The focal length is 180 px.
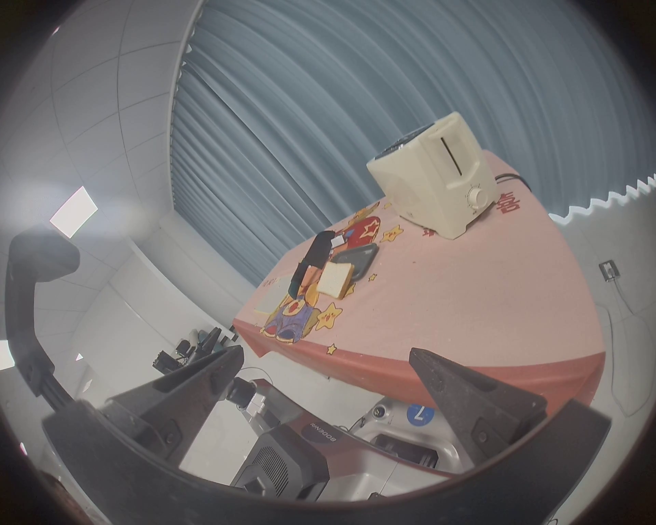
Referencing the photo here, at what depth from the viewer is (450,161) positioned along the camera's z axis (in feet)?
0.640

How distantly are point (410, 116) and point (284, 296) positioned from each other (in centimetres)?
107.3

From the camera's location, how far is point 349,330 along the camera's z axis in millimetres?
273

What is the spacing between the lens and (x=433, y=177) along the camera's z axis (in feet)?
0.685

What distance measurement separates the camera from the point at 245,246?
8.623 feet

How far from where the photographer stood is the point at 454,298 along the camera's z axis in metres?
0.185

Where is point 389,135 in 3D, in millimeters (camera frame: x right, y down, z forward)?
(345, -713, 836)

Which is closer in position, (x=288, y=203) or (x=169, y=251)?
(x=288, y=203)

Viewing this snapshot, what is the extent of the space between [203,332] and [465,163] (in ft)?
13.933

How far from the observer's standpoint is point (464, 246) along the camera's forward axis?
22.4 centimetres

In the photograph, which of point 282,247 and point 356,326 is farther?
point 282,247

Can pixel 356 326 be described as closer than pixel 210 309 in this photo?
Yes

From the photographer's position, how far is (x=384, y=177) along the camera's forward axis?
321 mm

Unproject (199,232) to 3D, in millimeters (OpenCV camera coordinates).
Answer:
(-2730, -639, 3241)

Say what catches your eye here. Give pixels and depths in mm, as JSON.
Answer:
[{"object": "bread", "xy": [336, 280], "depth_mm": 377}]

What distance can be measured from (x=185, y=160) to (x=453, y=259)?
2.896 meters

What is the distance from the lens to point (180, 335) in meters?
2.878

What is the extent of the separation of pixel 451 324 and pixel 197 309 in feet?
13.163
